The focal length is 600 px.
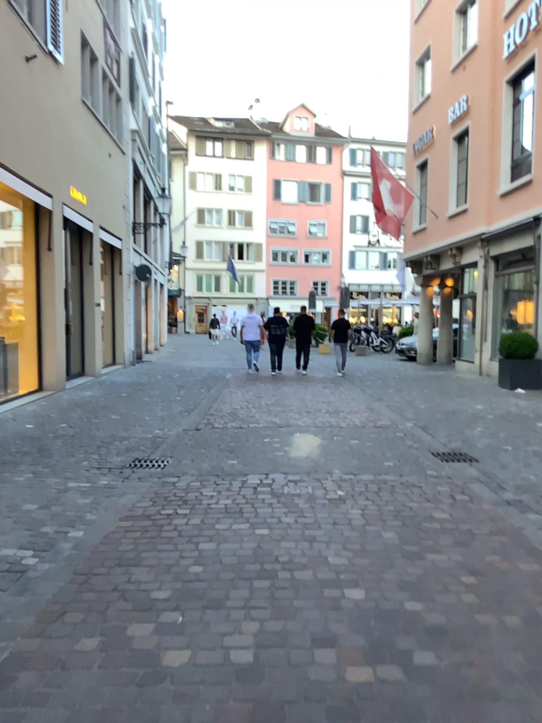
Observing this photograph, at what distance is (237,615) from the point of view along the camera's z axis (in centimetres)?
250

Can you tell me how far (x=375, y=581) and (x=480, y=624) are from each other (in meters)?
0.53

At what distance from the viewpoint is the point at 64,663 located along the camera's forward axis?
2.19 metres

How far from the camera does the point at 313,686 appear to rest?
2010mm

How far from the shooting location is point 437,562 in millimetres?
3061

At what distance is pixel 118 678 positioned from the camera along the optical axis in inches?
82.4

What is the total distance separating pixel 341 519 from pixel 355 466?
131 centimetres

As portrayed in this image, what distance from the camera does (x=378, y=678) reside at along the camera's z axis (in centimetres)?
206

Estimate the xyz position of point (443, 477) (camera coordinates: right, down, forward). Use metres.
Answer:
(1.35, 0.96, 4.63)

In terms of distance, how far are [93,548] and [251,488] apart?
134 centimetres

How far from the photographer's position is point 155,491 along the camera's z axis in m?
4.32

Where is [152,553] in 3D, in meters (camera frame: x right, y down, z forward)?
(-0.63, 1.08, 3.22)

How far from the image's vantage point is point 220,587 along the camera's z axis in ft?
9.12

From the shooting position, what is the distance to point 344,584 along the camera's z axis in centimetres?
279

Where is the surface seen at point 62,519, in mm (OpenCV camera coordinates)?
(-1316, 1051, 3775)
